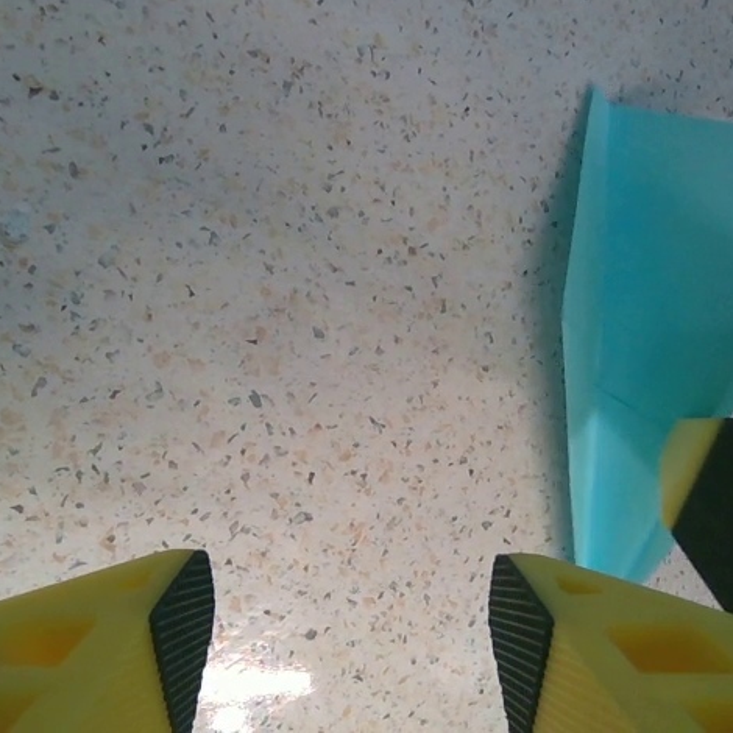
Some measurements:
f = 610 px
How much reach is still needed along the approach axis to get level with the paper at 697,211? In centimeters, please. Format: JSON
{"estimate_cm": 15.3}
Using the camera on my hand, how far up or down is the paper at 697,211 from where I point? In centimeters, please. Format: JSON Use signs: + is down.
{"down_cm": -2.1}
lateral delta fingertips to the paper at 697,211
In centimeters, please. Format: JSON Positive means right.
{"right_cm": 12.4}
